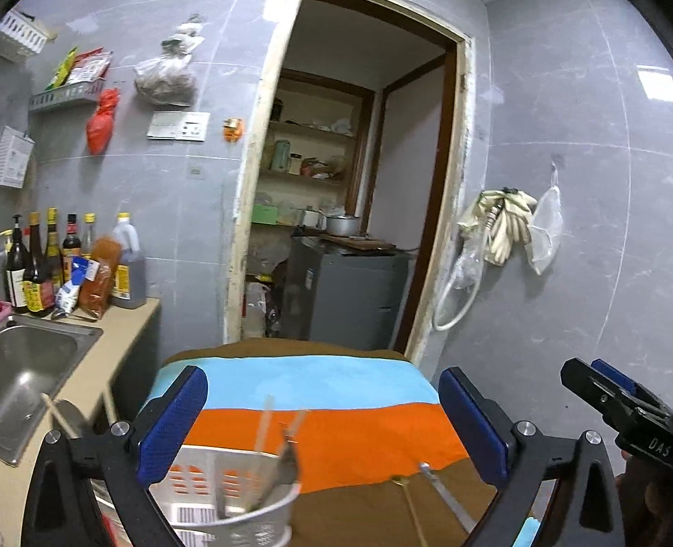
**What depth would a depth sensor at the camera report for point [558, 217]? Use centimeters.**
Looks like 61.3 cm.

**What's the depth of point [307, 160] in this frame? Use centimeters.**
I'd estimate 202.4 cm.

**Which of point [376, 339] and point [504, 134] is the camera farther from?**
Point [376, 339] is farther.

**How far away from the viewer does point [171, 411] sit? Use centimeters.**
7.3 cm from the camera.

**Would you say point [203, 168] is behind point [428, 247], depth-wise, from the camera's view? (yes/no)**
no

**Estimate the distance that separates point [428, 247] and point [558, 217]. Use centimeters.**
Just about 52.8 cm.

